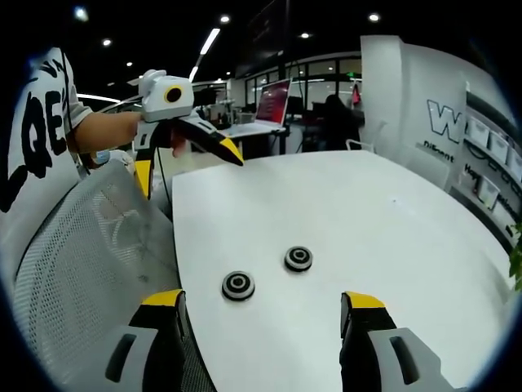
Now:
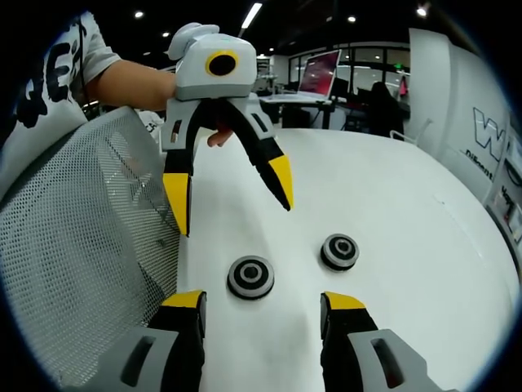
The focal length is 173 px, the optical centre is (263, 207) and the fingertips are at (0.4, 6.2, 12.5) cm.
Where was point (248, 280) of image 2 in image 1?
[236, 287]
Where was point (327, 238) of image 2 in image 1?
[287, 251]
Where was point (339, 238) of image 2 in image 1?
[296, 249]
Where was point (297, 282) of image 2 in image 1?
[271, 285]
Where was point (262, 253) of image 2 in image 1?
[242, 268]
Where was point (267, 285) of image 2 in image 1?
[250, 288]
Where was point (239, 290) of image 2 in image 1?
[231, 294]
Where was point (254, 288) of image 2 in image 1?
[242, 291]
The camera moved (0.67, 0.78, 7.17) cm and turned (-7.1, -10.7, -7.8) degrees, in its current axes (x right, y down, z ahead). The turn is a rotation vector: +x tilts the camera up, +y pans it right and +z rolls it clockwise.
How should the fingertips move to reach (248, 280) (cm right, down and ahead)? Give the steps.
Same point in image 1: (236, 287)
Lens distortion: too large to triangulate
Depth by eye ≈ 13.8 cm
Right of the camera ≈ -1.3 cm
Down from the camera ≈ 6.2 cm
From the fingertips = (right, down, depth) − fingertips = (-1.3, 6.2, 13.8) − (0.4, 6.2, 12.5) = (-1.7, 0.0, 1.3) cm
Between the fingers? maybe
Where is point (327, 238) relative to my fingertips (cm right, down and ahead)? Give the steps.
Same point in image 1: (287, 251)
Lens distortion: too large to triangulate
Depth by eye ≈ 17.5 cm
Right of the camera ≈ 6.9 cm
Down from the camera ≈ 3.3 cm
From the fingertips = (right, down, depth) − fingertips = (6.9, 3.3, 17.5) − (0.4, 6.2, 12.5) = (6.5, -2.9, 5.0) cm
Between the fingers? no
